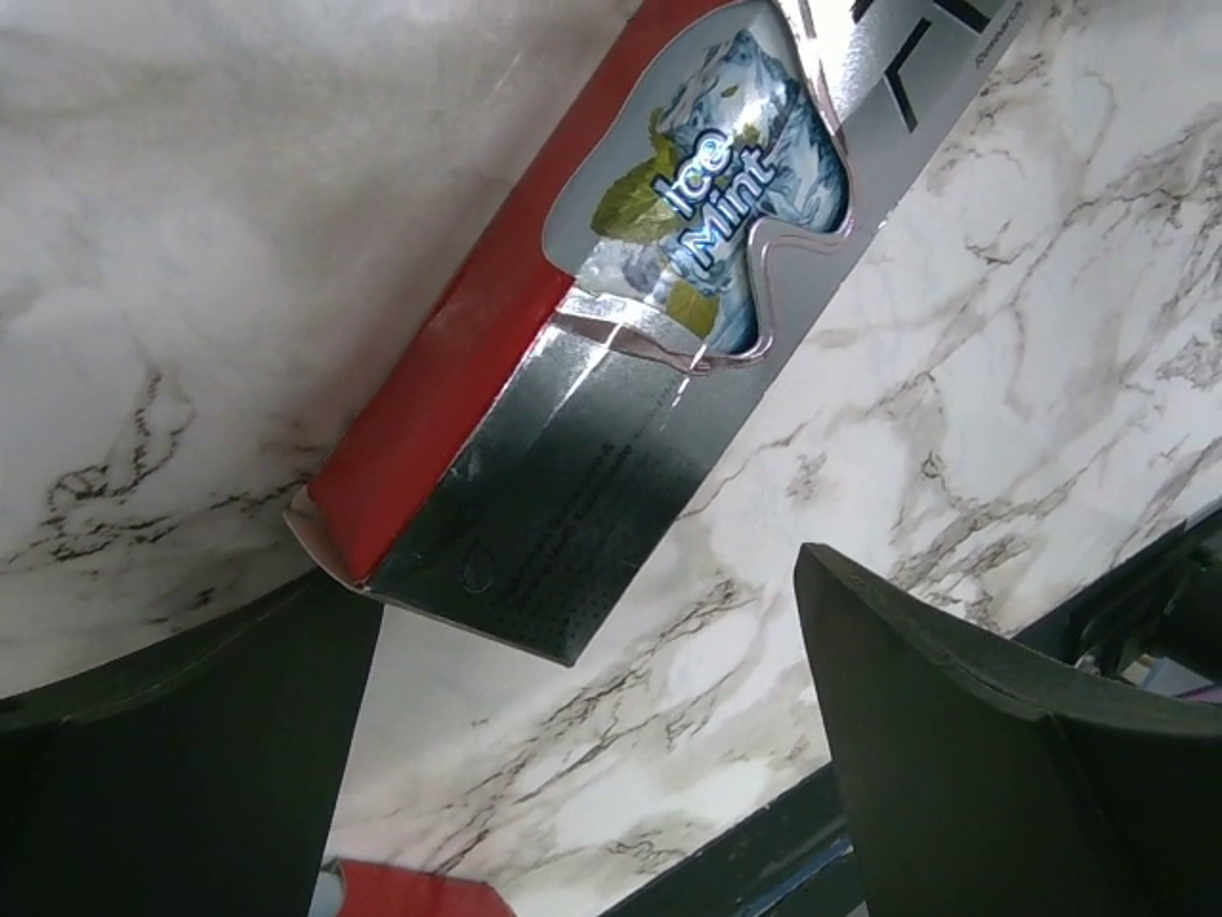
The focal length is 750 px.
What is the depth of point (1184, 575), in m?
0.410
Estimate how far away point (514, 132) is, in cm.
13.4
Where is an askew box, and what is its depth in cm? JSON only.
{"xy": [739, 144], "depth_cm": 11.1}
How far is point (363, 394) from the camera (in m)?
0.138
